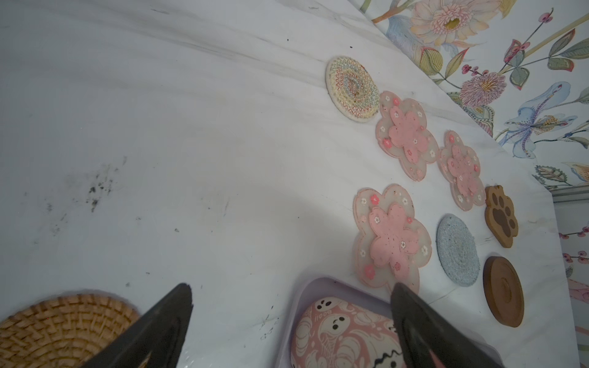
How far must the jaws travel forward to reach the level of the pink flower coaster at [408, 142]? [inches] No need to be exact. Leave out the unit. 11
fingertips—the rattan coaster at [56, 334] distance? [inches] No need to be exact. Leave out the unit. 7
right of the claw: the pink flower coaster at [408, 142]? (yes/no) yes
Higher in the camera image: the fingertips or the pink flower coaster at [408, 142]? the pink flower coaster at [408, 142]
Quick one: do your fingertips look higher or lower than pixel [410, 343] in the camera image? higher
